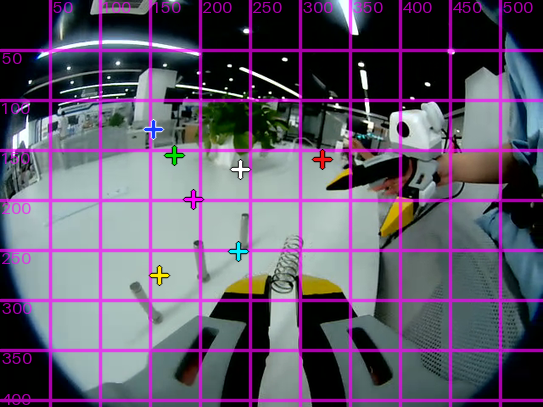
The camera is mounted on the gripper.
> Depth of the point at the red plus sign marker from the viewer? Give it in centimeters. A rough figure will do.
117 cm.
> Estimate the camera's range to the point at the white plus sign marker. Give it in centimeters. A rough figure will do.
67 cm.
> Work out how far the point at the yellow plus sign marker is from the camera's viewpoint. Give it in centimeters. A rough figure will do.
18 cm.
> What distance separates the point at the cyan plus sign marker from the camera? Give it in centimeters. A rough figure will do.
26 cm.
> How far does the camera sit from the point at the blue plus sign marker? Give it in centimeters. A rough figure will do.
236 cm.
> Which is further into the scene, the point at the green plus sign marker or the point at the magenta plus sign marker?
The point at the green plus sign marker.
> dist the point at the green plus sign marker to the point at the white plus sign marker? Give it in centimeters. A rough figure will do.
39 cm.
